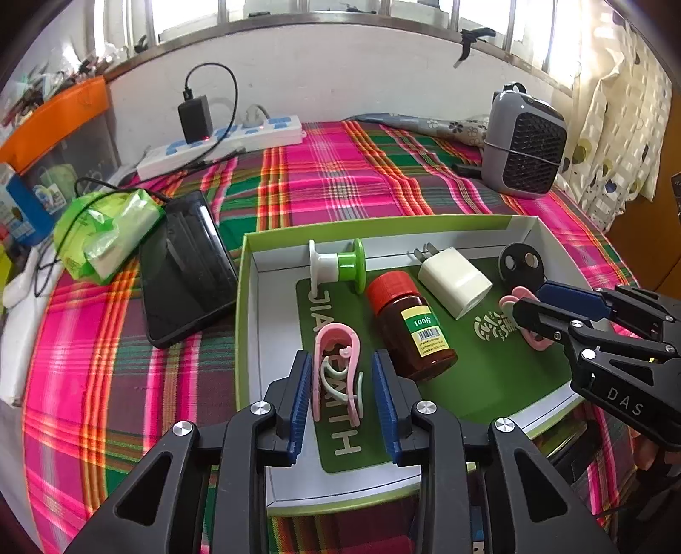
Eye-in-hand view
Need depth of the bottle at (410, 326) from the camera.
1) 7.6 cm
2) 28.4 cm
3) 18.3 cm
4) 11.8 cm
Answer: 4
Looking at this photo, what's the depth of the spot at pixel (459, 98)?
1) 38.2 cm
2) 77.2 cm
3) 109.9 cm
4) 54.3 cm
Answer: 1
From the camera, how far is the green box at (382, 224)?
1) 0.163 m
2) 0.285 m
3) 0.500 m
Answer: 1
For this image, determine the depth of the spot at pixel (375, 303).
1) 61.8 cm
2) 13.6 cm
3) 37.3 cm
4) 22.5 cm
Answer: 2
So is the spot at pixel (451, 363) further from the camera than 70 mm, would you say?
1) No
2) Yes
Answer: 2
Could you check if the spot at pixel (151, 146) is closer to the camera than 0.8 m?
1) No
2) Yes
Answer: 2
